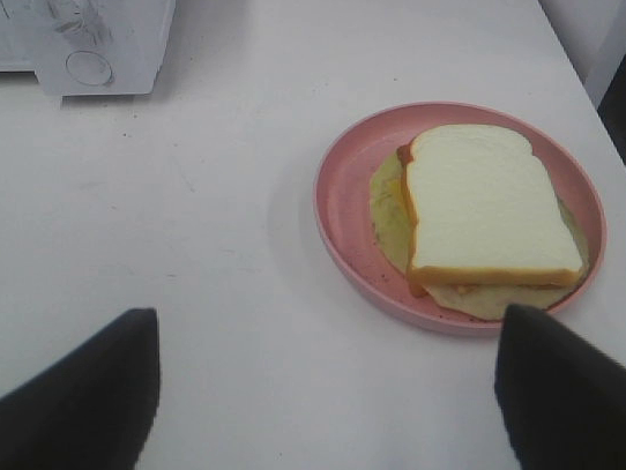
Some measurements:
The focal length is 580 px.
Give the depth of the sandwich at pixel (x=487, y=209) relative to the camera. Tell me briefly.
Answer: Roughly 37.7 cm.
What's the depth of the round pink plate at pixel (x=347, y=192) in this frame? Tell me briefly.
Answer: Somewhere near 44.2 cm.
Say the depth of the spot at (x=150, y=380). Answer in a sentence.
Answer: It's roughly 11.4 cm from the lens.
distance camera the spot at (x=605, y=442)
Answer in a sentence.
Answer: Its depth is about 8.2 cm.
